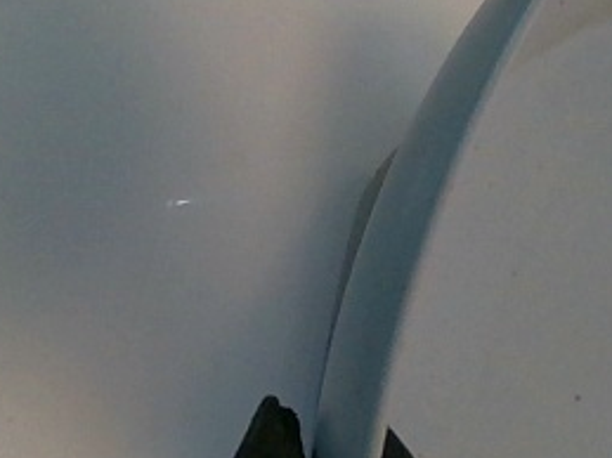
the surface at (154, 138) to the surface at (608, 293) straight line (centimetres): 31.3
proximity winner the surface at (509, 305) vs the surface at (258, 5): surface at (509, 305)
excess range of the surface at (154, 138) relative to the surface at (525, 312) (centimetres): 29.8
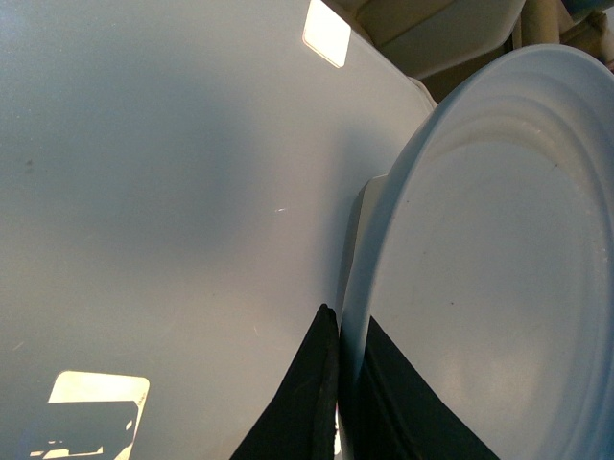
the surface at (126, 57) to the surface at (456, 200) straight line (centimetres): 34.2
proximity winner the surface at (263, 35) vs the surface at (531, 144): surface at (531, 144)
excess range of the surface at (578, 347) relative to the surface at (456, 200) (centimetres): 4.6
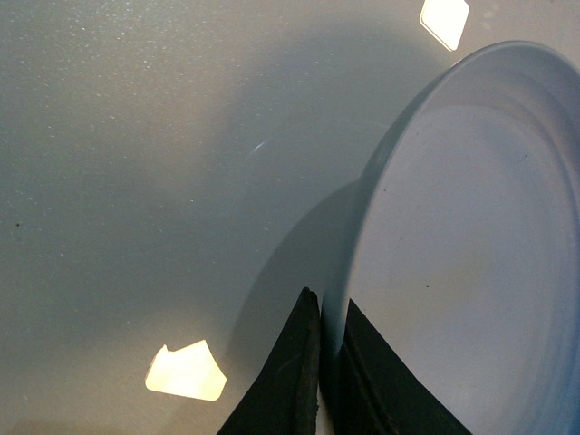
the surface at (290, 52) to the surface at (415, 29) straight line (centimetres): 7.9
proximity winner the surface at (515, 24) vs the surface at (290, 52): surface at (290, 52)
excess range of the surface at (391, 86) relative to the surface at (227, 114) (centimetres): 4.0
